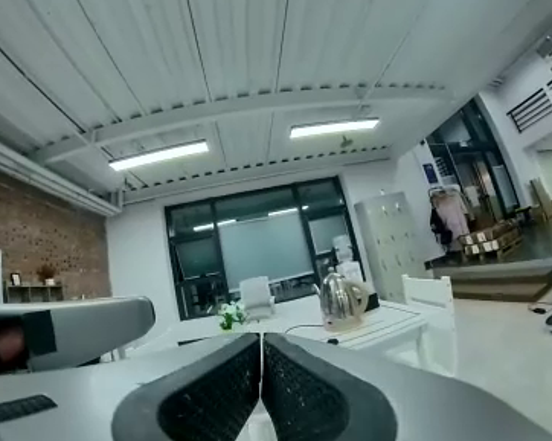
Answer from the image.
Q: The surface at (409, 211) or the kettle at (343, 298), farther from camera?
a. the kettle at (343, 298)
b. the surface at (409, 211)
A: b
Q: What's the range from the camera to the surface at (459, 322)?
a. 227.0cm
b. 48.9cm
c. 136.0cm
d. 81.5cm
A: a
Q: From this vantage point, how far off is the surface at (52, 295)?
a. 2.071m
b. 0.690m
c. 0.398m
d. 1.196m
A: a
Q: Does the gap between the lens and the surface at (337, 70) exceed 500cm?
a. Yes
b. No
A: b
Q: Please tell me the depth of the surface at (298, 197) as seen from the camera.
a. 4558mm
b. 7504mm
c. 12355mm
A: a
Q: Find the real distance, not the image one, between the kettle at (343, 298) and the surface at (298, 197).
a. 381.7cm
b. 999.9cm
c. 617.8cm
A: a
